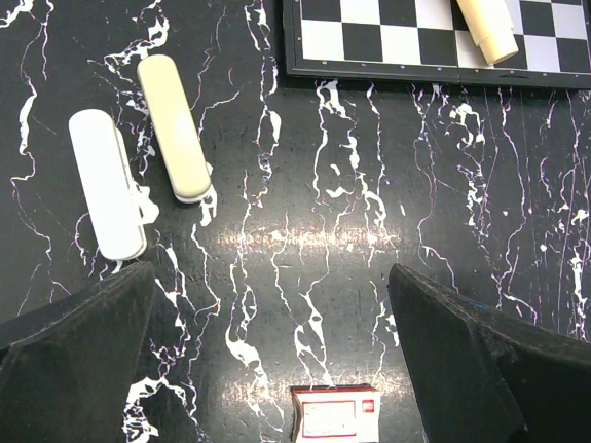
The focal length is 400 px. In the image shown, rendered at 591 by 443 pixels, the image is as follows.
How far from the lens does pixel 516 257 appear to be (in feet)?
1.23

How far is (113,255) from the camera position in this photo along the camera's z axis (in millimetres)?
270

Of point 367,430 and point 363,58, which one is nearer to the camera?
point 367,430

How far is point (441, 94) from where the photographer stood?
38.4 cm

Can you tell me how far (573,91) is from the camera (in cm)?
41.6

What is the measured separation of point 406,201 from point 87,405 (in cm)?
31.1

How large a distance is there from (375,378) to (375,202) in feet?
0.48

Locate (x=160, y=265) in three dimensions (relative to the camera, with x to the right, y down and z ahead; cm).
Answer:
(-10.5, 3.5, 30.9)

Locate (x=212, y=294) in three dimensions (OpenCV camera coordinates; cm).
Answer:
(-6.6, 5.8, 31.5)

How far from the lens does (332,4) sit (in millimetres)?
350

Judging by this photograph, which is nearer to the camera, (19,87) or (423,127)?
(19,87)

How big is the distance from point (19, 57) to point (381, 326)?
367 mm

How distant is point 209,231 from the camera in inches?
12.64

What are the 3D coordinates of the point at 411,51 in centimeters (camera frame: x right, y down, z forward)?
(10.2, -15.0, 36.0)

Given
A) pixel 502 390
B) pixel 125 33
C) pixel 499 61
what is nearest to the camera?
pixel 502 390

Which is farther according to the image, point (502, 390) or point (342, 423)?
point (342, 423)

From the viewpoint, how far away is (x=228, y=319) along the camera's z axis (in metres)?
0.32

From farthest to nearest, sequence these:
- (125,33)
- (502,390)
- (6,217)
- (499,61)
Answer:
(499,61), (125,33), (6,217), (502,390)

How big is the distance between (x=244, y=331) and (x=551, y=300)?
283mm

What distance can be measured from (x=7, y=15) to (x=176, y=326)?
0.28 m

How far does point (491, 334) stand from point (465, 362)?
1.2 centimetres

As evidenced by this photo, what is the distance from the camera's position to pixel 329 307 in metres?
0.33

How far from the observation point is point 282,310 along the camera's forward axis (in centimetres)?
32.4
